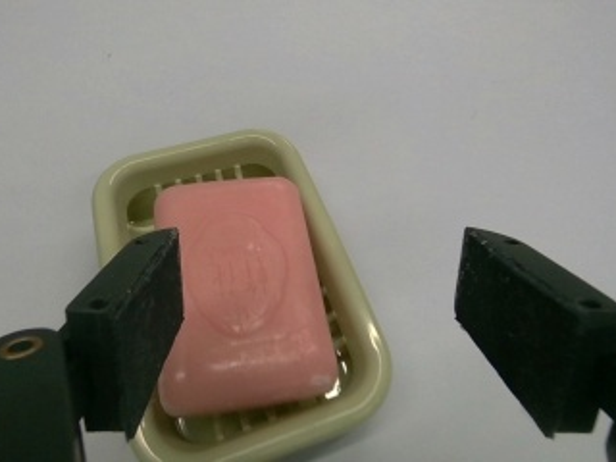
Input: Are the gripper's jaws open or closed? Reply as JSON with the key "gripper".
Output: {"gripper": "open"}
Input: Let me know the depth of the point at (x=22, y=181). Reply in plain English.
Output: Somewhere near 19.1 cm.
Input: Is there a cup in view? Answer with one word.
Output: No
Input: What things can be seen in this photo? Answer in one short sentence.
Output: A pink bar of soap in a pale green dish on a white surface, with two dark gripper jaws at the edges.
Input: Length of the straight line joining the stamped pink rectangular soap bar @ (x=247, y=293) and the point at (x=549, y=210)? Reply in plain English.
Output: roughly 16.3 cm
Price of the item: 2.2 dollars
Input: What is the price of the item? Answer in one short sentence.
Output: The item costs 2.2 dollars.
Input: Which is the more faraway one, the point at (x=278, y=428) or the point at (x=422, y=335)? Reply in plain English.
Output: The point at (x=422, y=335) lies farther out.
